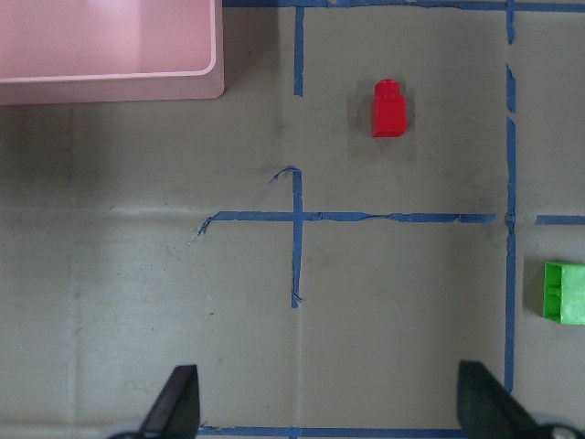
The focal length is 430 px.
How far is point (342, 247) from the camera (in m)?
0.473
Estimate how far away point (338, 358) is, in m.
0.473
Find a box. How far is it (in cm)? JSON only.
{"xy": [110, 87], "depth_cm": 40.3}
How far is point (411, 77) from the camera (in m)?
0.475
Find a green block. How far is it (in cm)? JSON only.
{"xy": [565, 293], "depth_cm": 44.0}
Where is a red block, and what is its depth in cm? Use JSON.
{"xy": [387, 110], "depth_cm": 44.4}
